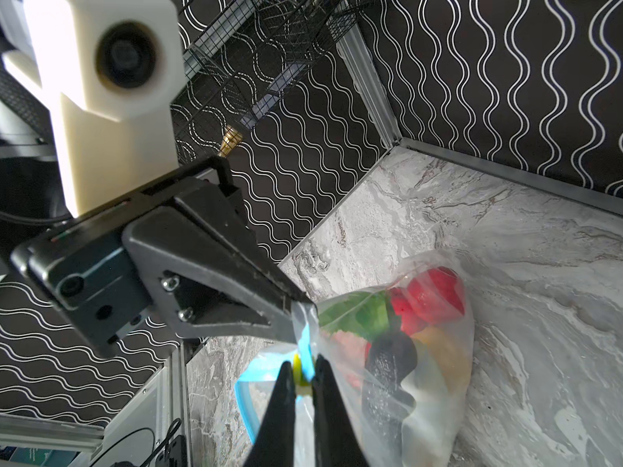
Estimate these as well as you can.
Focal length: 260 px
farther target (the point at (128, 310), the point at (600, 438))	The point at (600, 438)
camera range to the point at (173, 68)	9.5 centimeters
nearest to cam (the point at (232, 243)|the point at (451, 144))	The point at (232, 243)
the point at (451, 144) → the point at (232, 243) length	56.4 centimeters
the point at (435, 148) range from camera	56.6 centimeters
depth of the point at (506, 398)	29.5 centimeters
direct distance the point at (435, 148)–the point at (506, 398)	43.9 centimeters
